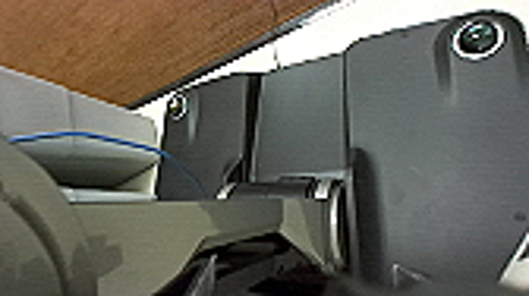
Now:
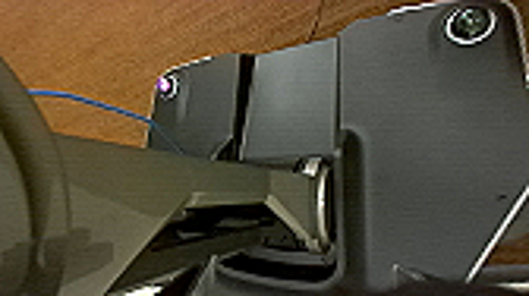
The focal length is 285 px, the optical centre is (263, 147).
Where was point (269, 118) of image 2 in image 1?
[278, 136]
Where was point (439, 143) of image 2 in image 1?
[451, 160]
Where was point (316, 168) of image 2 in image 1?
[329, 187]
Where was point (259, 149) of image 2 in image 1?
[270, 167]
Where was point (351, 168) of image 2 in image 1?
[362, 187]
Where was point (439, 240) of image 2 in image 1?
[457, 260]
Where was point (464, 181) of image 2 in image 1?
[479, 198]
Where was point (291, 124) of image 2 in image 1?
[300, 142]
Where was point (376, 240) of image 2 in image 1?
[391, 261]
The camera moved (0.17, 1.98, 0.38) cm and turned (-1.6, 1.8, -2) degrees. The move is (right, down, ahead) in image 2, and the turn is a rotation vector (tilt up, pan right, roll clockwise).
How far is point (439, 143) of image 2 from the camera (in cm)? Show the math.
In image 1: (451, 160)
Lens distortion: small
Corrected for the turn = (451, 160) rotated by (1.6, -1.8, 2) degrees = (438, 158)
Shift in y = 158 - 143 = 15 px
Pixels from centre = 158 - 147 = 11 px
Depth = (focal length * move down - pixels from centre * move ahead) / shift = (285 * 1.98 - 11 * 0.38) / 15 = (564.3 - 4.18) / 15 = 560.12 / 15 = 37.3 cm
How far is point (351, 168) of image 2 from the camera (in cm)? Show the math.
In image 1: (362, 187)
Lens distortion: small
Corrected for the turn = (362, 187) rotated by (1.6, -1.8, 2) degrees = (350, 182)
Shift in y = 182 - 168 = 14 px
Pixels from centre = 182 - 147 = 35 px
Depth = (focal length * move down - pixels from centre * move ahead) / shift = (285 * 1.98 - 35 * 0.38) / 14 = (564.3 - 13.3) / 14 = 551 / 14 = 39.4 cm
